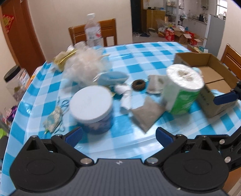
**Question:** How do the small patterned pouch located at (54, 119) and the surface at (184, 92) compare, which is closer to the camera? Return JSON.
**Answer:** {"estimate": "surface at (184, 92)"}

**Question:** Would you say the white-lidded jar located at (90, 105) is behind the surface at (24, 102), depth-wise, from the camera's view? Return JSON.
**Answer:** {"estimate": false}

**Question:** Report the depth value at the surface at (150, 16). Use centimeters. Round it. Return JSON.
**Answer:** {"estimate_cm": 278}

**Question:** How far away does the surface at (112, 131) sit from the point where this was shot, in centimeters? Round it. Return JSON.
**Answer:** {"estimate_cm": 26}

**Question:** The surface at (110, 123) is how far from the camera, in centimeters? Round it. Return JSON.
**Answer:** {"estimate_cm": 26}

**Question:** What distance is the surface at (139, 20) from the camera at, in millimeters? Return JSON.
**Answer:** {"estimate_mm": 3186}

